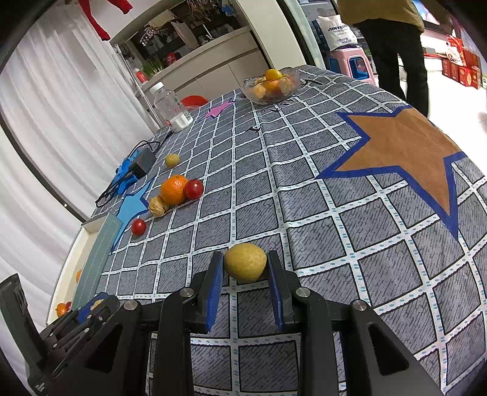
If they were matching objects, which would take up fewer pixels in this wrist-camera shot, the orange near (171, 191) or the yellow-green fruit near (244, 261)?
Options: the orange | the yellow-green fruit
the orange
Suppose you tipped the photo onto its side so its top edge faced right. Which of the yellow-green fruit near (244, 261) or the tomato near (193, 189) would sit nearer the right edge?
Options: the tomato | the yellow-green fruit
the tomato
